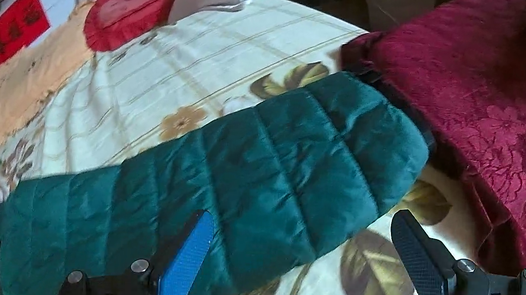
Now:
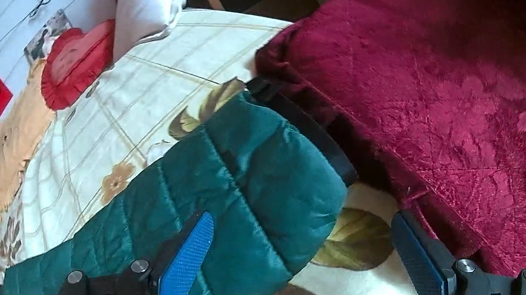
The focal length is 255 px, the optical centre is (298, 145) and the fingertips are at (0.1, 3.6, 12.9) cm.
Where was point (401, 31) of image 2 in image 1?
[463, 61]
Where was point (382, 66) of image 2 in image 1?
[449, 83]
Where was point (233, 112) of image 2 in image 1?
[339, 84]
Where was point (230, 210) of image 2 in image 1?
[334, 156]
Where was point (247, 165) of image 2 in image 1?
[353, 125]
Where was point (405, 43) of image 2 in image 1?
[466, 71]
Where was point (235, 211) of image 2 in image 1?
[340, 157]
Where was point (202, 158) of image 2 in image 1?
[307, 113]
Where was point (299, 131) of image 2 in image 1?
[399, 109]
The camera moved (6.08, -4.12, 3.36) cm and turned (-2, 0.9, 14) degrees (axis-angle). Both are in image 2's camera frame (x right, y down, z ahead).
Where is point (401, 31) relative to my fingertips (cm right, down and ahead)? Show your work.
In image 1: (463, 61)
Lens distortion: too large to triangulate
Depth ≈ 18.3 cm
Right of the camera ≈ 8.5 cm
Down from the camera ≈ -9.4 cm
From the fingertips = (right, down, depth) - fingertips = (8.5, -9.4, 18.3) - (0.1, 3.6, 12.9) = (8.4, -13.0, 5.4) cm
Between the fingers? no
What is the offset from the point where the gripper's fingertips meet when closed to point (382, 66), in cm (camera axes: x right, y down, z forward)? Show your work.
In image 1: (449, 83)
Lens distortion: too large to triangulate
Depth ≈ 17.5 cm
Right of the camera ≈ 6.2 cm
Down from the camera ≈ -5.9 cm
From the fingertips = (right, down, depth) - fingertips = (6.2, -5.9, 17.5) - (0.1, 3.6, 12.9) = (6.1, -9.5, 4.6) cm
Between the fingers? no
